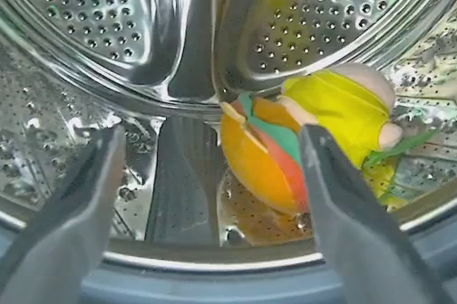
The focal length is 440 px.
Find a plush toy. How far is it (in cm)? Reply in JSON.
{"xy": [343, 98], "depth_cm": 38.2}
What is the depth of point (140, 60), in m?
0.482
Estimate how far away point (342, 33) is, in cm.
49.4
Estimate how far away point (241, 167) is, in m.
0.398
